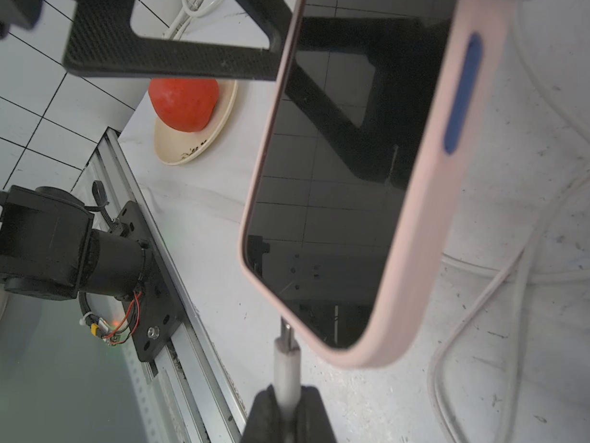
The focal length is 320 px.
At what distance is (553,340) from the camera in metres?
0.166

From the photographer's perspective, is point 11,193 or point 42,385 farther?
point 42,385

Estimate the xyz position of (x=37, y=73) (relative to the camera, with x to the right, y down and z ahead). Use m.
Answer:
(-0.390, -0.208, 0.477)

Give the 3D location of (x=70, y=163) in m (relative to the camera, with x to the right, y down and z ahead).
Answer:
(-0.403, -0.097, 0.569)

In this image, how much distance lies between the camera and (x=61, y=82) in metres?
0.501

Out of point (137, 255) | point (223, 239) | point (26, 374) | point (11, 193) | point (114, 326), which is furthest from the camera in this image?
point (26, 374)

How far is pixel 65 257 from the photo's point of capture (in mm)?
286

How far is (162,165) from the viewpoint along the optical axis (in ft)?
1.409

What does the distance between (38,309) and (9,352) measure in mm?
100

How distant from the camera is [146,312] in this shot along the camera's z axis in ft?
1.128

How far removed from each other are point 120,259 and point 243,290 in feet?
0.491

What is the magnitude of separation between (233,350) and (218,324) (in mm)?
30

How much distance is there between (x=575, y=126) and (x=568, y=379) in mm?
123

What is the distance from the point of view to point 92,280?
0.320 m

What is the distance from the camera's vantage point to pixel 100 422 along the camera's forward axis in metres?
0.349

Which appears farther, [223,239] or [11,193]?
[223,239]

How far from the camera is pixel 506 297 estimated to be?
0.595ft

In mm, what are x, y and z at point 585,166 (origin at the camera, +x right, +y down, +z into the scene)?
(156, -27, 177)

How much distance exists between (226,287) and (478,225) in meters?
0.213

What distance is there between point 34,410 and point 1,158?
36.4cm

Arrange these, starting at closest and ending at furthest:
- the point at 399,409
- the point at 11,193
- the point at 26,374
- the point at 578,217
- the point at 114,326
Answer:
the point at 578,217
the point at 399,409
the point at 11,193
the point at 114,326
the point at 26,374

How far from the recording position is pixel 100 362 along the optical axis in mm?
380

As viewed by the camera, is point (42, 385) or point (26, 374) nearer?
point (42, 385)
